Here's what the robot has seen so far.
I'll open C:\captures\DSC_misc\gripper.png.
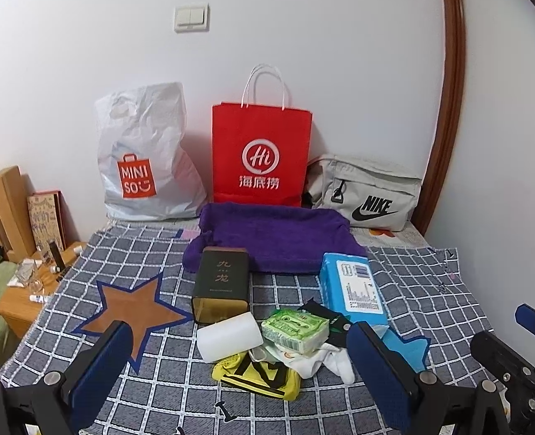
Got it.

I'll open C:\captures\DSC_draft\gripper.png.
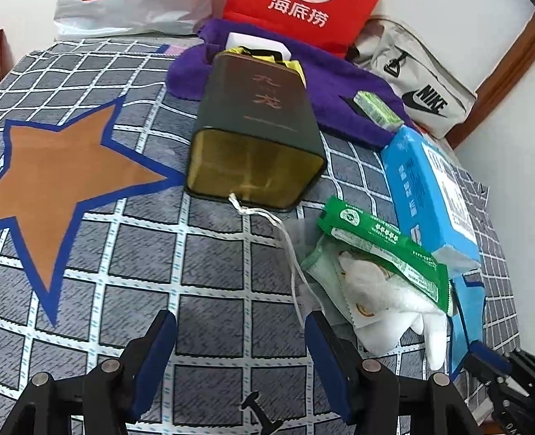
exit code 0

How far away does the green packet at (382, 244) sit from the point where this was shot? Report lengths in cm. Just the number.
16.7
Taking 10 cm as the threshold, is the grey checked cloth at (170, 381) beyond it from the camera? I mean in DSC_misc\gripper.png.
Yep
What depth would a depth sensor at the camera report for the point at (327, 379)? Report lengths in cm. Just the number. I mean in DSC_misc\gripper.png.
28.9
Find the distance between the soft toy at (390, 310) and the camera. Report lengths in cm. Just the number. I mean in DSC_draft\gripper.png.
14.2
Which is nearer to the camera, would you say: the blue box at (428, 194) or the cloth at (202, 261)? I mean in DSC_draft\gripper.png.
cloth
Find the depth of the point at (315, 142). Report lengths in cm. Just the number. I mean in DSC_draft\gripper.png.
14.6
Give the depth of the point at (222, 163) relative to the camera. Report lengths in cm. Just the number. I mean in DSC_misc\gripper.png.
59.5
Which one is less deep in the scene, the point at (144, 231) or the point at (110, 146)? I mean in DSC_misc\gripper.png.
point at (110, 146)
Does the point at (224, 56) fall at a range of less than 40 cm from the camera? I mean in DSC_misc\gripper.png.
Nope
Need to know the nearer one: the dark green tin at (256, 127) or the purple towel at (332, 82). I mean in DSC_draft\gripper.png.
dark green tin
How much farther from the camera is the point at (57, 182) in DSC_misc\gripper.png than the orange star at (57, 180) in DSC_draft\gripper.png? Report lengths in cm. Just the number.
51.2
